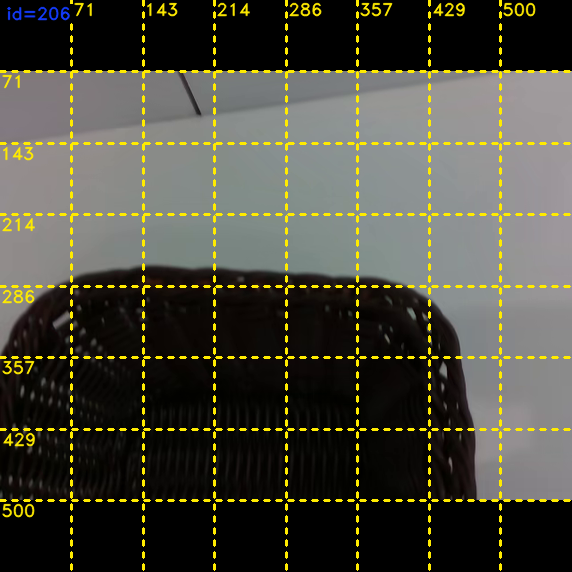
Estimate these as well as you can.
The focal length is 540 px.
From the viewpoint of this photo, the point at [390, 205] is 35.0 centimetres away.
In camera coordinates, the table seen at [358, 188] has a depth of 36.0 centimetres.
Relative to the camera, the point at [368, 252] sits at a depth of 34.4 centimetres.
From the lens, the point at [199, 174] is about 39.0 centimetres away.
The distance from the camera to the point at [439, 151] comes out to 36.2 centimetres.
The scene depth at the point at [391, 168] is 36.2 centimetres.
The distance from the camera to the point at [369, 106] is 39.0 centimetres.
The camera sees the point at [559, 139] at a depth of 35.2 centimetres.
